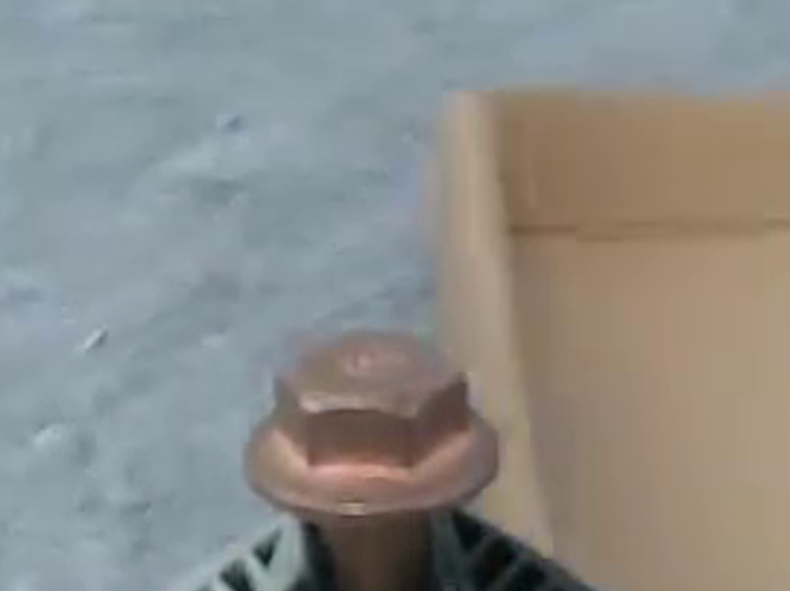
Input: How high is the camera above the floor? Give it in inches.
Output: The camera is at 8.8 in.
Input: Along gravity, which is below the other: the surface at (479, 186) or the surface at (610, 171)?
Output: The surface at (610, 171) is lower.
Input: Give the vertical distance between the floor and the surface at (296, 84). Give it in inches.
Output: Its height is 0.0 in.
